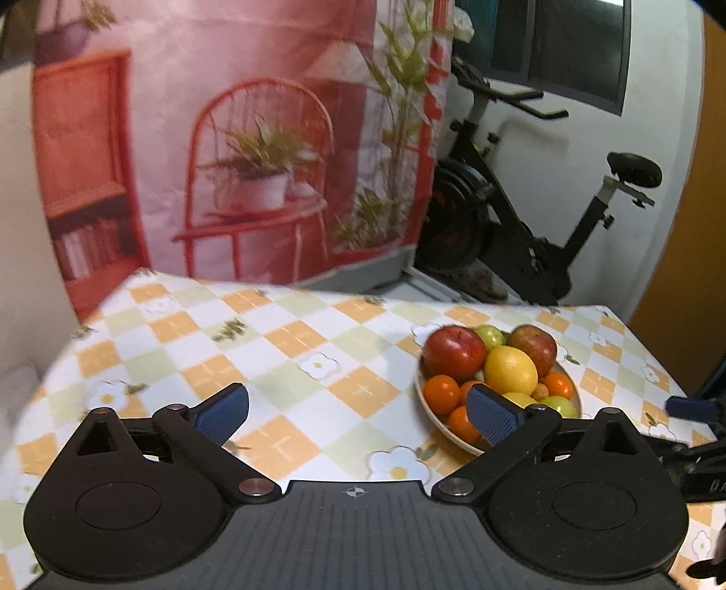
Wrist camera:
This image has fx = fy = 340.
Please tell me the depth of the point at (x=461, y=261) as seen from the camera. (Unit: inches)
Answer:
54.1 in
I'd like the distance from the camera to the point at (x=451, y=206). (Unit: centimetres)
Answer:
128.8 cm
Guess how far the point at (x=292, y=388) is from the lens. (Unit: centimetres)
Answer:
33.3 cm
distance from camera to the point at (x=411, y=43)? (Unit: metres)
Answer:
0.832 m
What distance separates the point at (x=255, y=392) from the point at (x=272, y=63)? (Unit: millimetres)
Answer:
711 mm
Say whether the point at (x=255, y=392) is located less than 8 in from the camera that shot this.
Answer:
nope
